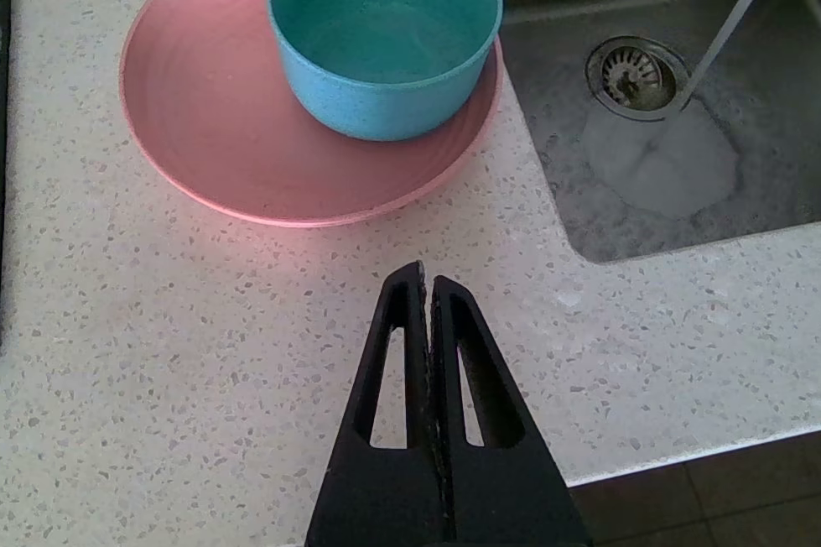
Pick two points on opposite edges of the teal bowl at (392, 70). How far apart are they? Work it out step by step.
True span ≈ 9.4 cm
Edges: (284, 70), (480, 70)
Apparent span = 480 - 284 = 196 px
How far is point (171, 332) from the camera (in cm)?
27.0
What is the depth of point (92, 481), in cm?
24.6
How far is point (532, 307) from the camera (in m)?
0.27
